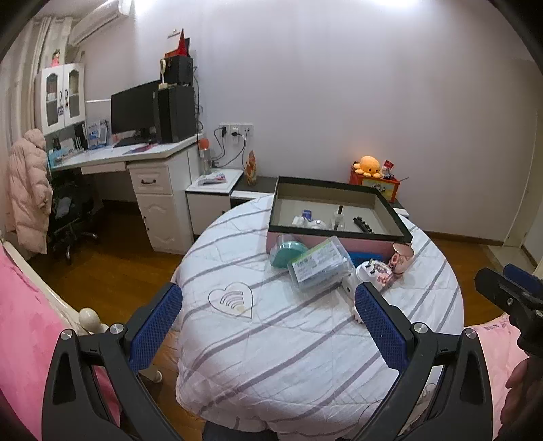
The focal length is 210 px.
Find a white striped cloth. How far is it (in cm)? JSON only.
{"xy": [305, 339], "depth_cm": 23.3}
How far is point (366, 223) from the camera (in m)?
0.467
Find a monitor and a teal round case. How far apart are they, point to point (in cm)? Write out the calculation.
Monitor: pixel (136, 112), depth ≈ 118.4 cm
Teal round case: pixel (288, 253), depth ≈ 32.4 cm
Difference across the image ≈ 134.2 cm
Depth difference = 118.4 - 32.4 = 86.0 cm
Total distance = √(difference across the image² + depth difference²) = √(134.2² + 86.0²) = 159.4 cm
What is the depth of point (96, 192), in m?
1.749
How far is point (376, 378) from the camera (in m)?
0.176
